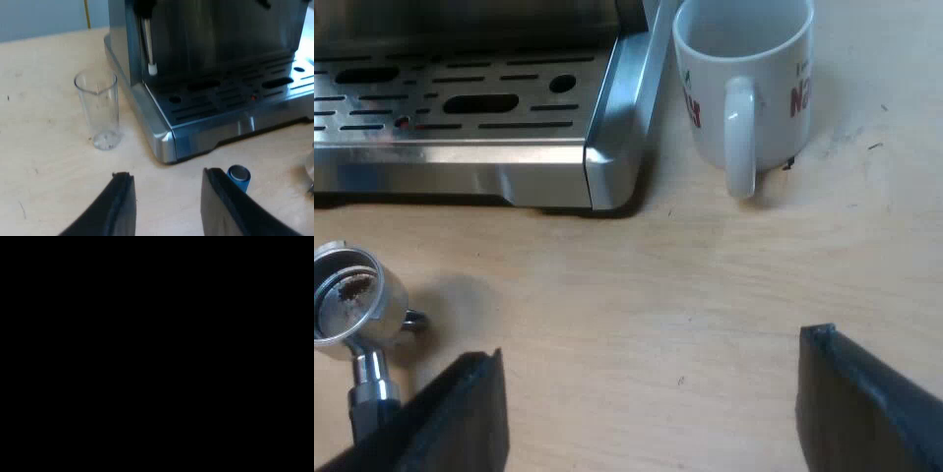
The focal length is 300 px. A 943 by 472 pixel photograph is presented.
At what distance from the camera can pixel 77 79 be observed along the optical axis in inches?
14.62

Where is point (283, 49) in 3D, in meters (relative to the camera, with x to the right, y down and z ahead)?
(0.217, -0.135, 0.532)

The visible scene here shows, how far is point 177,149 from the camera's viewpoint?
393 mm

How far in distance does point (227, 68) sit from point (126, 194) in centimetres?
42.2

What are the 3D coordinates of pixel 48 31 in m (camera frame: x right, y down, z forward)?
(-0.443, -0.369, 1.185)

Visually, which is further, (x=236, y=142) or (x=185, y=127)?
(x=236, y=142)

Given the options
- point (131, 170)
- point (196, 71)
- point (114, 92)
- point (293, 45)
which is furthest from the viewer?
point (293, 45)

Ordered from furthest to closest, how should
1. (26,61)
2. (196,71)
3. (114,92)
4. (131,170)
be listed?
(26,61) → (196,71) → (131,170) → (114,92)

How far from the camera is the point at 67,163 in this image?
1.370ft

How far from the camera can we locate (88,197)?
1.244 ft

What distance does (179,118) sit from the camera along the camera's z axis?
1.325ft

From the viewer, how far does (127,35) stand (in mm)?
413

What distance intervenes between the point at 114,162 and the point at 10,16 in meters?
0.94

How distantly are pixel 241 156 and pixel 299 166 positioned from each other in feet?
0.26

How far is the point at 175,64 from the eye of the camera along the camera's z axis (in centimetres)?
46.8

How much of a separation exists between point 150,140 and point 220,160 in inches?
4.12

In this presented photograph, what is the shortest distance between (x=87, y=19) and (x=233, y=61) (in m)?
0.89

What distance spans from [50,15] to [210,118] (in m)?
0.98

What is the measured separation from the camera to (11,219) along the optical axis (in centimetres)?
35.6

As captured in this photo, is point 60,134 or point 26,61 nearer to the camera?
point 60,134

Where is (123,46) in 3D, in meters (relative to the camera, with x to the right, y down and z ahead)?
(-0.057, -0.119, 0.450)

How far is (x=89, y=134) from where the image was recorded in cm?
45.8

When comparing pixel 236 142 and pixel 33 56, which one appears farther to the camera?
pixel 33 56
